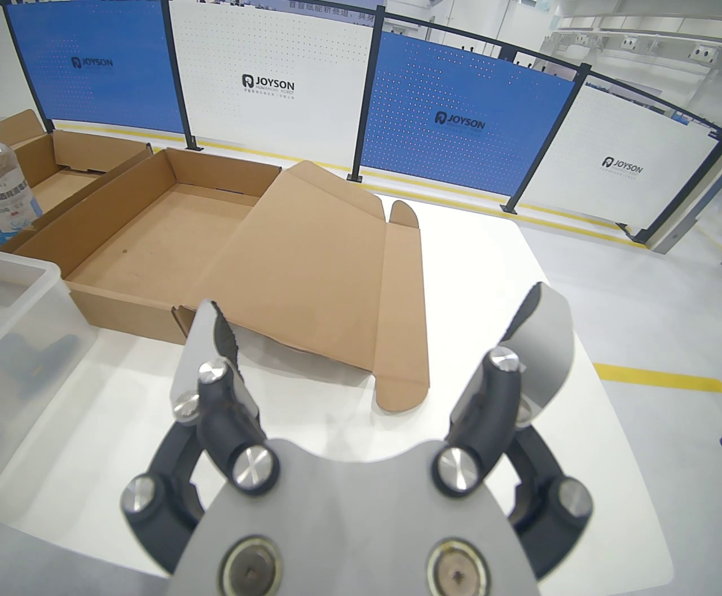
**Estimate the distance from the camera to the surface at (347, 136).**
2.3 m

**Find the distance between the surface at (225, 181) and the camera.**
0.5 m

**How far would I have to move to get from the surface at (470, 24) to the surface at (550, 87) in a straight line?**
1.2 m

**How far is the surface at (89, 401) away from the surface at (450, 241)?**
0.5 m

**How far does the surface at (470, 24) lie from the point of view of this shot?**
2.3 m

